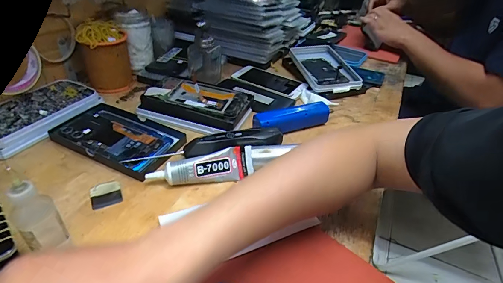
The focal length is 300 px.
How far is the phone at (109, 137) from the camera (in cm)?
45.3
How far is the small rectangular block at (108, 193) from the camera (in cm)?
37.8
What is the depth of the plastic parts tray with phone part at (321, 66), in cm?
65.7
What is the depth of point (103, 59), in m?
0.537
